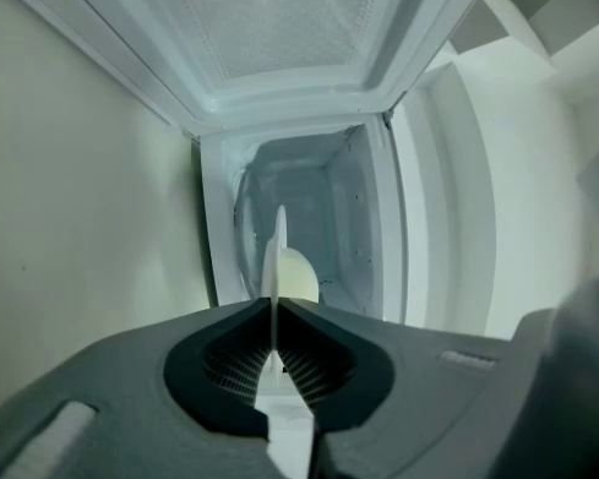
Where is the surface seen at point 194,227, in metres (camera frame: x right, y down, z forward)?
(-0.129, -0.012, 0.205)

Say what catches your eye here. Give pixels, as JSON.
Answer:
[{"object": "food", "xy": [300, 278]}, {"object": "plate", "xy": [279, 248]}]

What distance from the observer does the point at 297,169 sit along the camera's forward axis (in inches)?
17.05

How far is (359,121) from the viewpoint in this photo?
19.1 centimetres

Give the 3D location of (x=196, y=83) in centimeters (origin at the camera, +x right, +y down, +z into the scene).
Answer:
(-8.2, -12.5, 10.2)

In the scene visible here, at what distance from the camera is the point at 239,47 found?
0.08 meters

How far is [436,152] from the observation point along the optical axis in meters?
0.55

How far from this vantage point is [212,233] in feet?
0.66

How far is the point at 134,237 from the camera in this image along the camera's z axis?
4.45 inches

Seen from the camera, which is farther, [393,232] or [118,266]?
[393,232]

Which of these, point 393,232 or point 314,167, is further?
point 314,167

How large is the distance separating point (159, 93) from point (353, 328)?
0.20 m

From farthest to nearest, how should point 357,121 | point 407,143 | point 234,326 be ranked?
1. point 407,143
2. point 357,121
3. point 234,326

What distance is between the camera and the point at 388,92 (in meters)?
0.14

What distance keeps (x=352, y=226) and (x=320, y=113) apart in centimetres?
24.8

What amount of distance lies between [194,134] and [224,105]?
0.204 feet

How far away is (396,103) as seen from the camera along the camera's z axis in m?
0.16

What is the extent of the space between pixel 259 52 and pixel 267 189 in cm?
36.5
